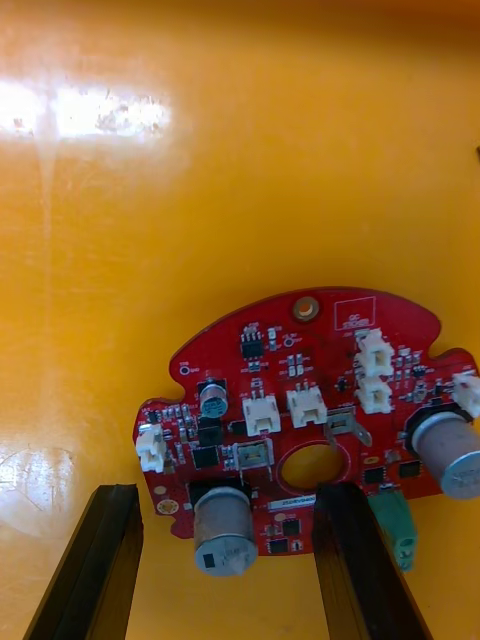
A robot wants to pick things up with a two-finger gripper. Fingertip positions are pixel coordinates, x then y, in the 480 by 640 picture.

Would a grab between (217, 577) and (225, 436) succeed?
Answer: Yes

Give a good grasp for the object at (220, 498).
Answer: [[151, 520], [288, 507]]

